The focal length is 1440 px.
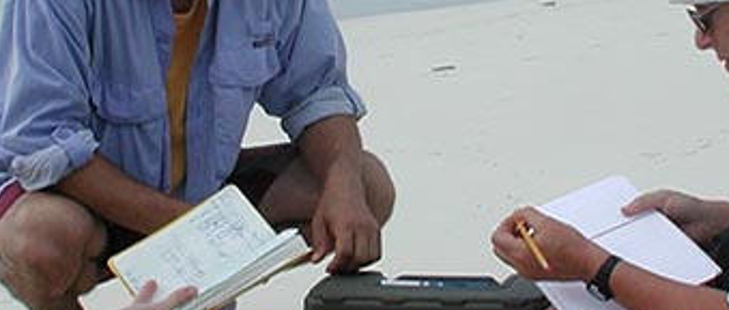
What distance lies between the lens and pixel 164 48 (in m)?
3.42

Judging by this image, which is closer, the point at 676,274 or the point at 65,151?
the point at 676,274

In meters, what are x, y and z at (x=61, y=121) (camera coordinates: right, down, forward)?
(-0.68, -0.07, 3.22)

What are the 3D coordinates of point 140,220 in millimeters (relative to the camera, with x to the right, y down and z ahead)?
(-499, 146, 3217)

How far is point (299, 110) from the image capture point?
369 centimetres

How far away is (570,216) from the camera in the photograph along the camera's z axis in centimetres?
276

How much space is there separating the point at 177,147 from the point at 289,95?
1.15 ft

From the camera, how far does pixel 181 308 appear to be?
248cm

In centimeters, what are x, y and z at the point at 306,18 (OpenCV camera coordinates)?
(-15, -35, 370)

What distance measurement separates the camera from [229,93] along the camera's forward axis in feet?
11.5

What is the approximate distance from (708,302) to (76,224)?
148cm

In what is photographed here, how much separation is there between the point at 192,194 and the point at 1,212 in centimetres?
48

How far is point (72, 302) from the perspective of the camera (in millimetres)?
3336

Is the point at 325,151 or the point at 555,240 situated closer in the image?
the point at 555,240

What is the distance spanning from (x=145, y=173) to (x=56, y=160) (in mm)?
316

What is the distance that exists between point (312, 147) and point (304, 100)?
0.47 ft

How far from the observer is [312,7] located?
3696mm

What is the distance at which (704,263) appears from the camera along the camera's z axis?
8.59 feet

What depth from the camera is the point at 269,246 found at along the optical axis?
2740 millimetres

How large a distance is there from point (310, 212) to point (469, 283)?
66cm
